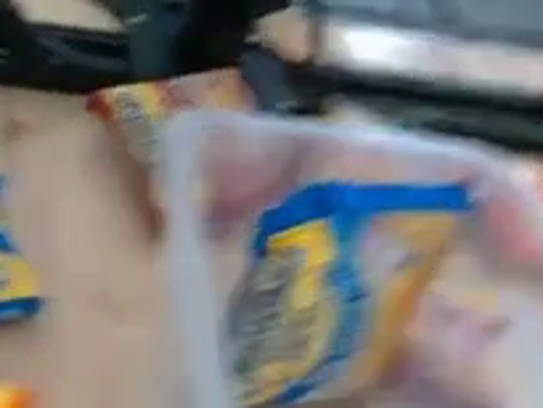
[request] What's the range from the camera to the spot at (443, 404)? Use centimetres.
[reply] About 54.5 centimetres
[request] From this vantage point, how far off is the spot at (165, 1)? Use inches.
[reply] About 30.7 inches
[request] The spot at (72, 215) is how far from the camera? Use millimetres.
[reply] About 571 millimetres
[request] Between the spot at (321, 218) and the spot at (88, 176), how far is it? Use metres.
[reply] About 0.232 metres
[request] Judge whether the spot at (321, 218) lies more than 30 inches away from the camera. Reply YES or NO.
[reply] NO
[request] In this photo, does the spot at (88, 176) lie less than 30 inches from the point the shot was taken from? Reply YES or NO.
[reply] YES
